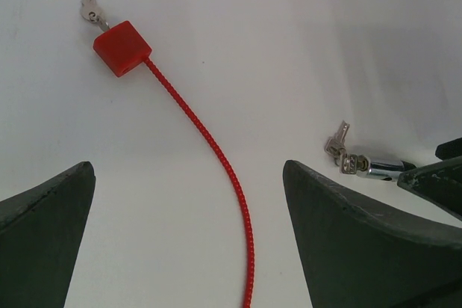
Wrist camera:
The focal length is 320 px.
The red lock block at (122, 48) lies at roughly 242 mm from the camera.
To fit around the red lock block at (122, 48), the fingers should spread 35 mm.
